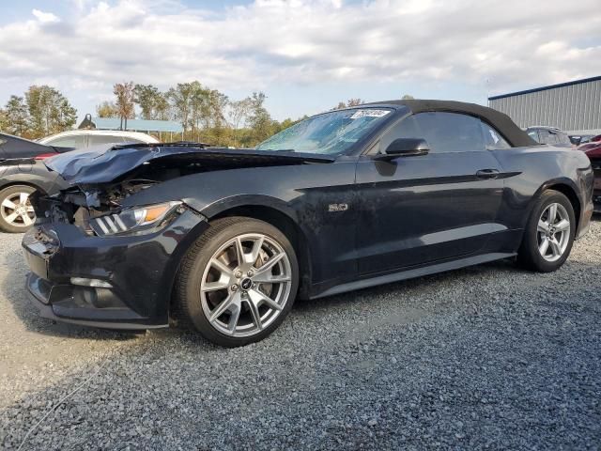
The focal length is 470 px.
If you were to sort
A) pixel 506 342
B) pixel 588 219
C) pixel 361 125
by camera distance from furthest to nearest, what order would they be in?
pixel 588 219 → pixel 361 125 → pixel 506 342

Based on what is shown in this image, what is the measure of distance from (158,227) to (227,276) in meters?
0.50

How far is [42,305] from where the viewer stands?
2.75 m

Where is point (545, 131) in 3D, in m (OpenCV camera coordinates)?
(6.88, -2.65, 13.36)

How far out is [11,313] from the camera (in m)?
3.44

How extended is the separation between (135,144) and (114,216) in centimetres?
92

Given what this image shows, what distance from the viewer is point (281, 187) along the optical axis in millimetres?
2914

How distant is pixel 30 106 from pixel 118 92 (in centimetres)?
823

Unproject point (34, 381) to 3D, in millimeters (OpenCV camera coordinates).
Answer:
(-1371, 800, 2445)

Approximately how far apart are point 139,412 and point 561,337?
96.8 inches

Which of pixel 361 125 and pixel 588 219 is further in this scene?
pixel 588 219

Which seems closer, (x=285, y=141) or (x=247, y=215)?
(x=247, y=215)

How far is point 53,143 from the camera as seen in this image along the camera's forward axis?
9.98 m

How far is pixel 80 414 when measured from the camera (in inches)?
84.1

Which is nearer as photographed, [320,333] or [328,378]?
[328,378]

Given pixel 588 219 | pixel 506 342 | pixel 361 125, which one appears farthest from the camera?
pixel 588 219

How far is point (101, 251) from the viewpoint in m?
2.53

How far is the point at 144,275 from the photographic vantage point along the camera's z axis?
8.44 ft

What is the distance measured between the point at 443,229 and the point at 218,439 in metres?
2.35

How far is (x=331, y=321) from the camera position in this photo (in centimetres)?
325

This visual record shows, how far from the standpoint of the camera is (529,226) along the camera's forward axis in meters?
4.15

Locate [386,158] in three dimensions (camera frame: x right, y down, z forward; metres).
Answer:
(0.60, -0.47, 3.32)

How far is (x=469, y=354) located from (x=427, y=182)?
1307 mm
